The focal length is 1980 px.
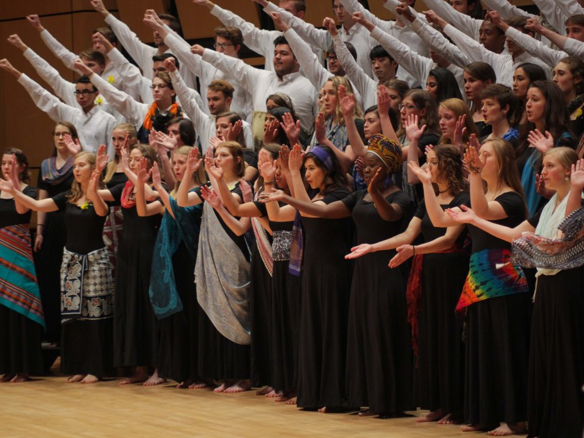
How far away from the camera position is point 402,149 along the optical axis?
997 centimetres

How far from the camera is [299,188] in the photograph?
9.98 meters

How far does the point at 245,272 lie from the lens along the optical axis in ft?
37.7

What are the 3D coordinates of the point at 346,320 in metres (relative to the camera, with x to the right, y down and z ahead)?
(0.27, 0.51, 9.95)

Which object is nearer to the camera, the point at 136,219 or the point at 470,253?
the point at 470,253

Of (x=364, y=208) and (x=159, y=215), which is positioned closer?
(x=364, y=208)

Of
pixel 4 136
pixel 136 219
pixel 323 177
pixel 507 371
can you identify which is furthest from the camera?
pixel 4 136

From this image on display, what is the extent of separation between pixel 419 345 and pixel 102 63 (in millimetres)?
6823

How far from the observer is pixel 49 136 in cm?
1811

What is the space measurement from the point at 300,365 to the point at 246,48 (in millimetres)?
7029

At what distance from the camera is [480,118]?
10.4 metres

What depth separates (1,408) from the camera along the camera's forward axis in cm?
1063

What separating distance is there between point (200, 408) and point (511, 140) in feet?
7.28

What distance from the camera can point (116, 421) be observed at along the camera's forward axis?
378 inches

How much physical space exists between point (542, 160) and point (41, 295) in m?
6.23

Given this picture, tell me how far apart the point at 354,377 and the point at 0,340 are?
12.5 feet

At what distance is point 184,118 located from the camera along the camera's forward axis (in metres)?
12.5

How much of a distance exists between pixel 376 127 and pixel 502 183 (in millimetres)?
1800

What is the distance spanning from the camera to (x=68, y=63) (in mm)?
16127

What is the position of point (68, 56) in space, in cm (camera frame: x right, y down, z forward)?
(-180, -131, 1602)

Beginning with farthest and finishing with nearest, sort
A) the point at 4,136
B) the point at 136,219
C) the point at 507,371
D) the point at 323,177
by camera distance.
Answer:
the point at 4,136
the point at 136,219
the point at 323,177
the point at 507,371

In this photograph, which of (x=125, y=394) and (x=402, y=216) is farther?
(x=125, y=394)

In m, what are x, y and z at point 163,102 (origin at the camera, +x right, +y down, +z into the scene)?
(-0.88, -0.80, 13.57)
